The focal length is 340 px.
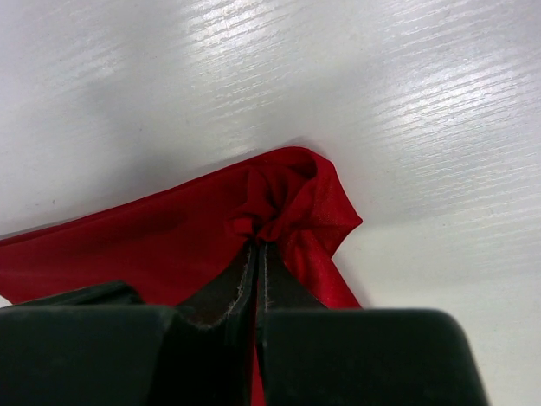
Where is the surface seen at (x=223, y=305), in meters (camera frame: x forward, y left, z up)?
(0.079, 0.011, -0.024)

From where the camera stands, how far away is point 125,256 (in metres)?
0.171

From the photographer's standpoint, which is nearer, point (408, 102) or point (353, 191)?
point (408, 102)

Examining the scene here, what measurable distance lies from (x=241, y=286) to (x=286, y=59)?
0.258ft

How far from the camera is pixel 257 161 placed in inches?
5.45

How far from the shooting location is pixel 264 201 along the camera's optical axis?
0.141 meters

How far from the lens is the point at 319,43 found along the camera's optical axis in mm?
115

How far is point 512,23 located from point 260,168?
0.095 m

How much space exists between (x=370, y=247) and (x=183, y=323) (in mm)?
129

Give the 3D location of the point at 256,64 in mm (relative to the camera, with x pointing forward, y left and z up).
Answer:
(121, 5, 49)

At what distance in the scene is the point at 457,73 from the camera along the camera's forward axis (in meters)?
0.113

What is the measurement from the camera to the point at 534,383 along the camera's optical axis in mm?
187

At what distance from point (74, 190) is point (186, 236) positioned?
0.058m

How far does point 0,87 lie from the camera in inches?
5.50

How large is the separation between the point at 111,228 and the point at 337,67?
0.124 meters

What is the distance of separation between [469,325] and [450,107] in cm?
11.6

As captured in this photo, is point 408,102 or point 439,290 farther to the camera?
point 439,290

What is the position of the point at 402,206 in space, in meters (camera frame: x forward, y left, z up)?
(0.142, -0.055, -0.001)

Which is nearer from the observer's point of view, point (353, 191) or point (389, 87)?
point (389, 87)

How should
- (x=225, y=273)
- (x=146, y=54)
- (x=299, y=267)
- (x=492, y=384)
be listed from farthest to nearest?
1. (x=492, y=384)
2. (x=299, y=267)
3. (x=146, y=54)
4. (x=225, y=273)

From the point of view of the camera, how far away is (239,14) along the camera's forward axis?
114 mm

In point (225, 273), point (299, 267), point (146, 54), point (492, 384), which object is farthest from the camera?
point (492, 384)

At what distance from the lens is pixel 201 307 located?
0.077 metres
